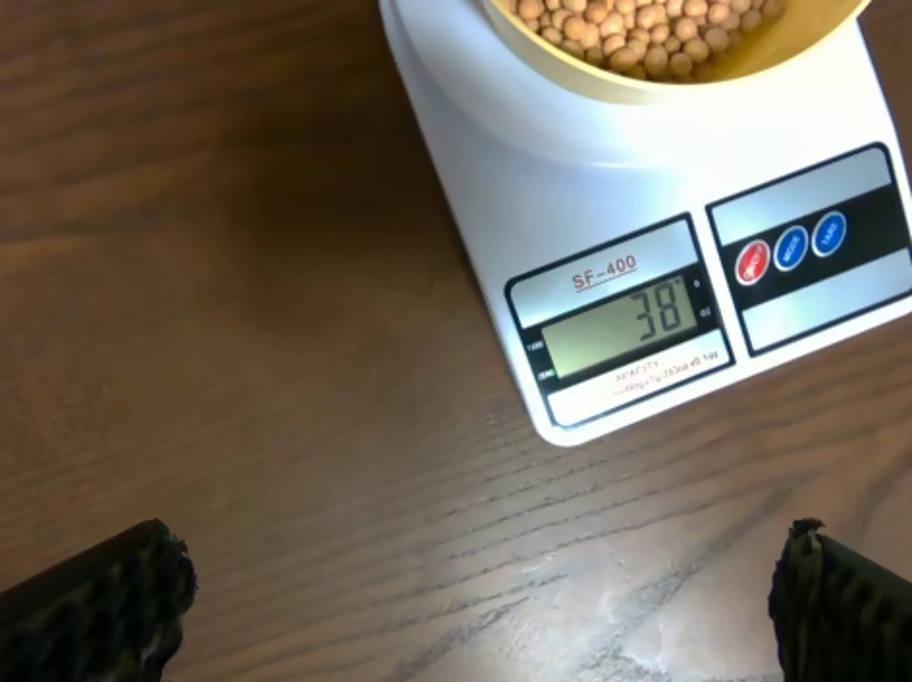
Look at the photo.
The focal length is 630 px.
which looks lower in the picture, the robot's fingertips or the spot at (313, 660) the spot at (313, 660)
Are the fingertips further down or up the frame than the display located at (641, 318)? down
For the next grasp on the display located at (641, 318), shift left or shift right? right
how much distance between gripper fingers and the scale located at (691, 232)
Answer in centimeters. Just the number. 15
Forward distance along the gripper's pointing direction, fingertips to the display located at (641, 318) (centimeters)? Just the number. 12
